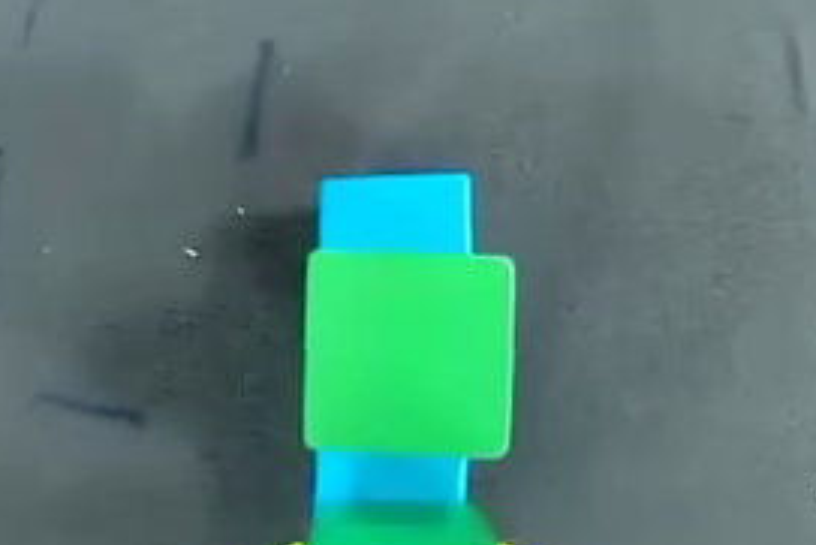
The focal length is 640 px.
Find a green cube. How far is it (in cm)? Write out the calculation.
Position in the image: (408, 332)
Edge pixels: (305, 350), (512, 356)
Size in pixels = √((512 - 305)² + (356 - 350)²) = 207 px
True size ≈ 3.0 cm
Distance from the camera = focal length · true size / size in pixels = 640 · 3.0 / 207 = 9.3 cm
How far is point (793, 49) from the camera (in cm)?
14.2
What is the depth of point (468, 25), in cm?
15.0
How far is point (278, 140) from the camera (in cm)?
15.3
